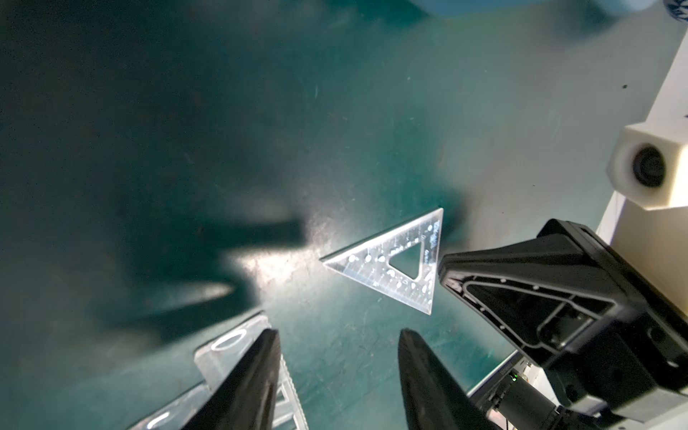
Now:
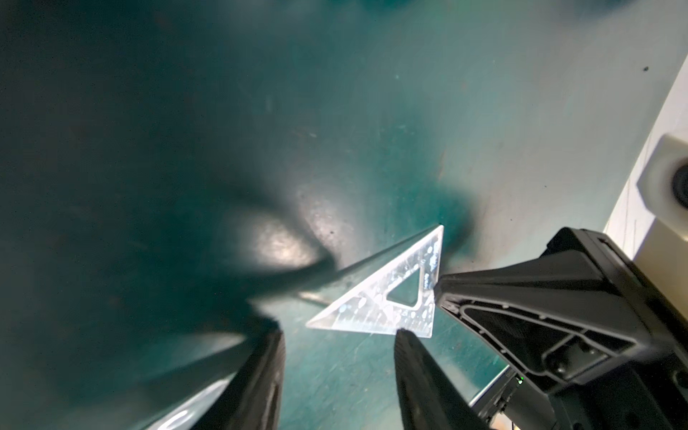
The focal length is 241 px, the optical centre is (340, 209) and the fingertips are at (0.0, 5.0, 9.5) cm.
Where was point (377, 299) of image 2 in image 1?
[381, 261]
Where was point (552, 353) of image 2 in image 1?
[546, 325]
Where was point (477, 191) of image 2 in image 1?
[472, 183]
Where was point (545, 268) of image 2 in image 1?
[535, 246]
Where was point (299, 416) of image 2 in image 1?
[315, 367]
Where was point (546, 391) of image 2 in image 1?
[542, 365]
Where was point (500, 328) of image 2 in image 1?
[499, 307]
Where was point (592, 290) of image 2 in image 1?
[576, 265]
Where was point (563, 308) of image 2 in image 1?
[554, 278]
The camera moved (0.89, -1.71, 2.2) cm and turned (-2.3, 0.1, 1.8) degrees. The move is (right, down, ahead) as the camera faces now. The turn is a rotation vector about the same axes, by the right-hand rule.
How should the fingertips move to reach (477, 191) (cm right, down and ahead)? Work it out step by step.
Match in image 1: (472, 183)
Lens distortion: small
Without the rotation = (472, 183) rotated by (2.3, -0.1, -1.8) degrees = (471, 169)
Disparity in y = 169 - 191 = -22 px
Pixels from centre = 169 - 209 = -40 px
Depth = (focal length * move down - pixels from centre * move ahead) / disparity = (241 * (-1.71) - (-40) * 2.2) / (-22) = (-412.11 - (-88)) / (-22) = -324.11 / (-22) = 14.7 cm
Right of the camera = (x - centre x) * depth / focal length = (477 - 340) * 14.7 / 241 = 8.4 cm
Down from the camera = (y - centre y) * depth / focal length = (191 - 209) * 14.7 / 241 = -1.1 cm
From the fingertips = (right, down, depth) - fingertips = (8.4, -1.1, 14.7) - (0.0, 5.0, 9.5) = (8.4, -6.1, 5.2) cm
Is that point where the fingertips would close? no
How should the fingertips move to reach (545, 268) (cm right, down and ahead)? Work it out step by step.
Match in image 1: (535, 246)
Lens distortion: small
Without the rotation = (535, 246) rotated by (2.3, -0.1, -1.8) degrees = (534, 230)
Disparity in y = 230 - 268 = -38 px
Pixels from centre = 230 - 209 = 21 px
Depth = (focal length * move down - pixels from centre * move ahead) / disparity = (241 * (-1.71) - 21 * 2.2) / (-38) = (-412.11 - 46.2) / (-38) = -458.31 / (-38) = 12.1 cm
Right of the camera ≈ 10.3 cm
Down from the camera ≈ 2.8 cm
From the fingertips = (right, down, depth) - fingertips = (10.3, 2.8, 12.1) - (0.0, 5.0, 9.5) = (10.3, -2.2, 2.6) cm
Is that point where the fingertips would close? no
